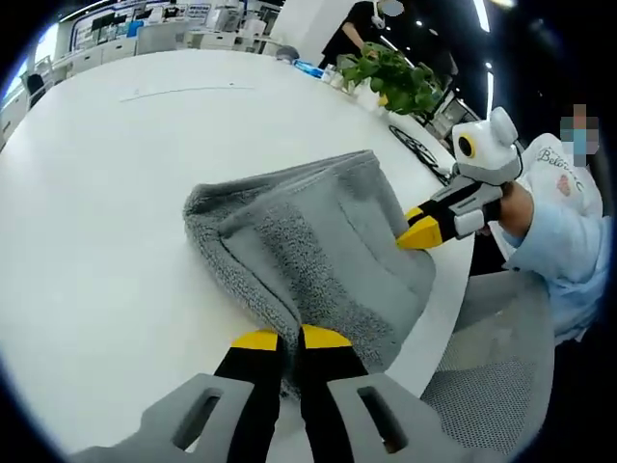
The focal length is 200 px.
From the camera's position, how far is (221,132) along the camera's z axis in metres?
0.22

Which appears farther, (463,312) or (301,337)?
(463,312)

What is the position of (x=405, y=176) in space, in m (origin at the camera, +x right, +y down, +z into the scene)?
(0.217, -0.127, 0.386)

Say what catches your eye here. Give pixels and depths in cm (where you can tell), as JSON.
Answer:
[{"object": "counter", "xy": [106, 193]}, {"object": "potted plant", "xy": [395, 77], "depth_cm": 47.7}]

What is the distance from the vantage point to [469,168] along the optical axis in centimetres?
16.8

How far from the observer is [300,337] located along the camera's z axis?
99 mm

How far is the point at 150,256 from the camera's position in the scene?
0.392 ft

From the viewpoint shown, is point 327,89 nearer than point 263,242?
No

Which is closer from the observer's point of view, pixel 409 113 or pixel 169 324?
pixel 169 324

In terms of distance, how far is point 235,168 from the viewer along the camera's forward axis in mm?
199

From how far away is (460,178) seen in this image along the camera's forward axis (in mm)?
198

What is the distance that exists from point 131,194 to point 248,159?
13.1 cm

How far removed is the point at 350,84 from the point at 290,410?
0.85 metres

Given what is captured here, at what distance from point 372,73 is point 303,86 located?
246 millimetres

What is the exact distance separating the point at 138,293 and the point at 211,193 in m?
0.09

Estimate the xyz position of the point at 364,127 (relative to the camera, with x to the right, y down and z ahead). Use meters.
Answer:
(0.159, -0.277, 0.460)

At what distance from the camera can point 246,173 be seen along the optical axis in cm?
20.0

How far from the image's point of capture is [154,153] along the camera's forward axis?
166 millimetres
